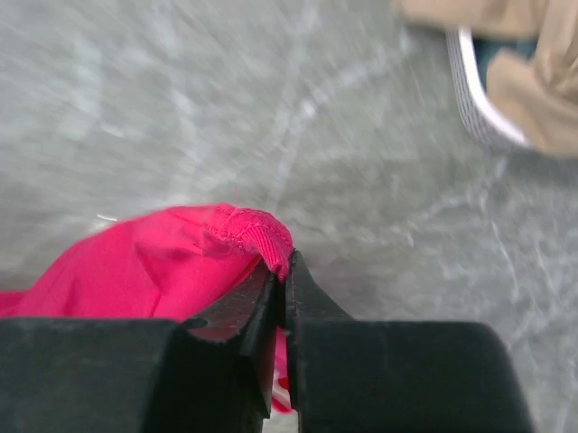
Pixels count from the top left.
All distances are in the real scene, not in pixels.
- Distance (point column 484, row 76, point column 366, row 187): 15.2 cm
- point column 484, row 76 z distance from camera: 31.3 cm
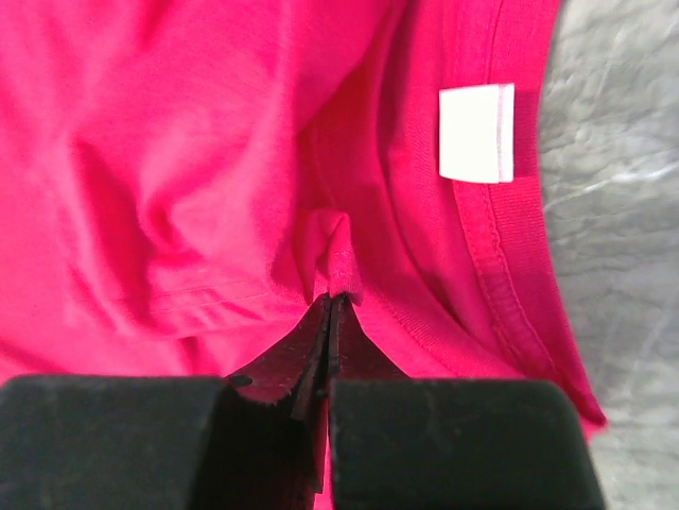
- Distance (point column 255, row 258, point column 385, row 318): 5.1 cm
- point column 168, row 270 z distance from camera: 18.4 cm
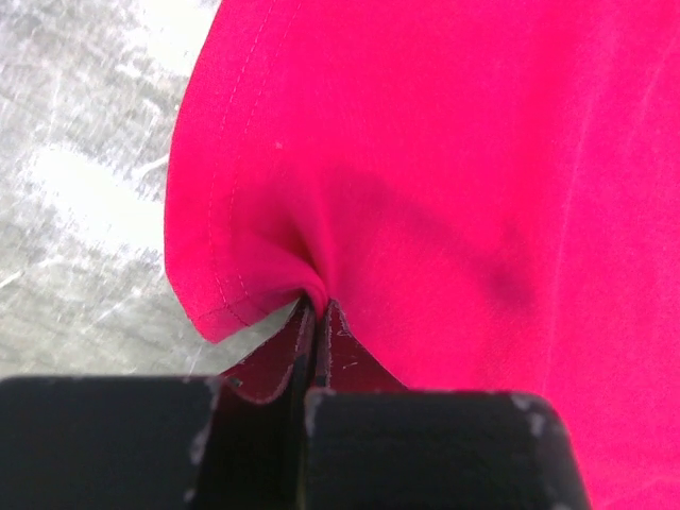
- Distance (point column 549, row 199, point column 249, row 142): 11.0 cm
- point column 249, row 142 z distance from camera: 13.0 cm
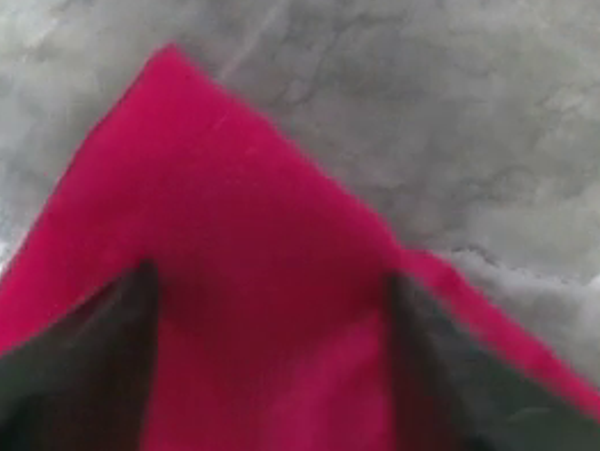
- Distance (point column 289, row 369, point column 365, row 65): 5.4 cm
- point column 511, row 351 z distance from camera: 16.7 cm
